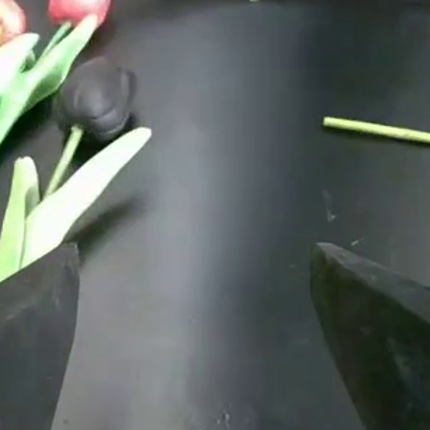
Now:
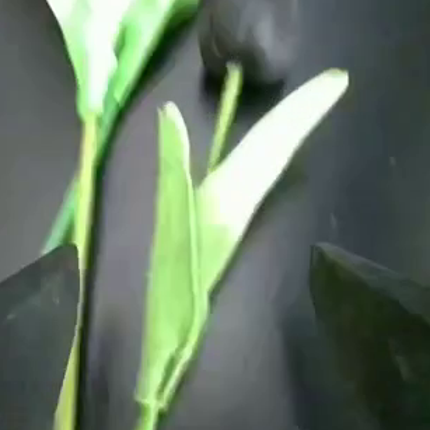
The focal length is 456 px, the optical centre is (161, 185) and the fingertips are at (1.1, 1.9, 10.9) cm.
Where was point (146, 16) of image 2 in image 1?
[16, 93]
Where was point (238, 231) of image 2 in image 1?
[56, 244]
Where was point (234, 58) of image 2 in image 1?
[75, 121]
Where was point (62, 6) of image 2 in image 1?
out of view
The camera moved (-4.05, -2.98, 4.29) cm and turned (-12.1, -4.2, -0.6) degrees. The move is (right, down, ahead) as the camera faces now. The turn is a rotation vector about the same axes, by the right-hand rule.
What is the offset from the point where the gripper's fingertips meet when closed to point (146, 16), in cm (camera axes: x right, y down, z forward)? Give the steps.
Match in image 1: (16, 93)
Lens distortion: small
Corrected for the turn = (16, 93) rotated by (12.1, 4.2, 0.6) degrees = (45, -12)
Disparity in x = 45 - 146 = -101 px
Pixels from centre = 45 - 161 = -116 px
Depth = (focal length · move right - pixels from centre · move ahead) / disparity = (456 · (-4.05) - (-116) · 4.29) / (-101) = (-1846.8 - (-497.64)) / (-101) = -1349.16 / (-101) = 13.4 cm
Right of the camera = (x - centre x) · depth / focal length = (146 - 161) · 13.4 / 456 = -0.4 cm
Down from the camera = (y - centre y) · depth / focal length = (16 - 185) · 13.4 / 456 = -5.0 cm
From the fingertips = (right, down, depth) - fingertips = (-0.4, -5.0, 13.4) - (1.1, 1.9, 10.9) = (-1.5, -6.9, 2.5) cm
Between the fingers? no
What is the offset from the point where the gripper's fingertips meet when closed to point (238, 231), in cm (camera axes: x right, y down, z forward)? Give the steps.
Match in image 1: (56, 244)
Lens distortion: small
Corrected for the turn = (56, 244) rotated by (12.1, 4.2, 0.6) degrees = (91, 146)
Disparity in x = 91 - 238 = -147 px
Pixels from centre = 91 - 161 = -70 px
Depth = (focal length · move right - pixels from centre · move ahead) / disparity = (456 · (-4.05) - (-70) · 4.29) / (-147) = (-1846.8 - (-300.3)) / (-147) = -1546.5 / (-147) = 10.5 cm
Right of the camera = (x - centre x) · depth / focal length = (238 - 161) · 10.5 / 456 = 1.8 cm
Down from the camera = (y - centre y) · depth / focal length = (231 - 185) · 10.5 / 456 = 1.1 cm
From the fingertips = (right, down, depth) - fingertips = (1.8, 1.1, 10.5) - (1.1, 1.9, 10.9) = (0.7, -0.8, -0.4) cm
Between the fingers? yes
